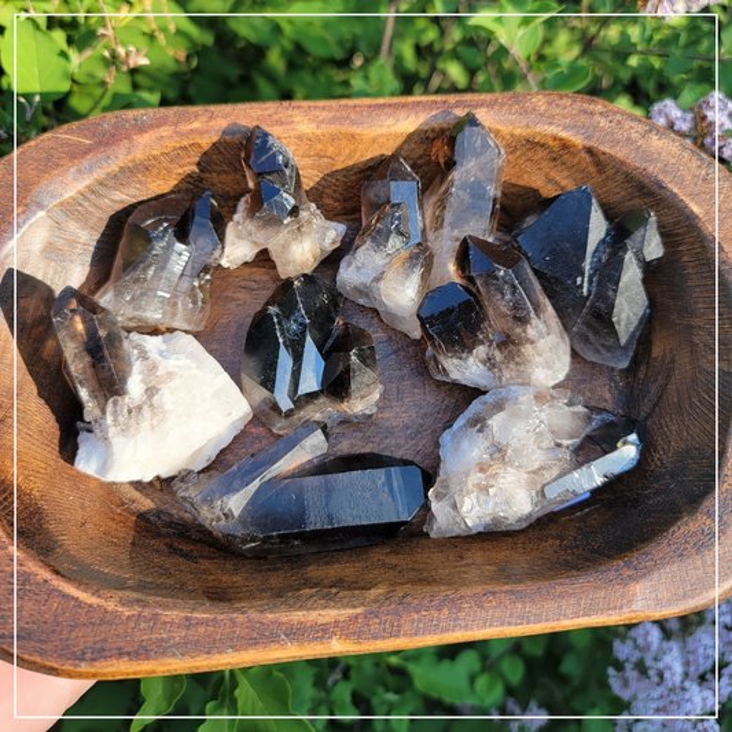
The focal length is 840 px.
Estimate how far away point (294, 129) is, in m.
0.32
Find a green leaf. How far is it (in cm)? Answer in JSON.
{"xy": [442, 680], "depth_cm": 33.6}
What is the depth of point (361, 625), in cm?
26.8
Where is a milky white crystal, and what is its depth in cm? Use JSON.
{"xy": [519, 460], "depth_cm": 30.2}
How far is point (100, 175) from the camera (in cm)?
30.9
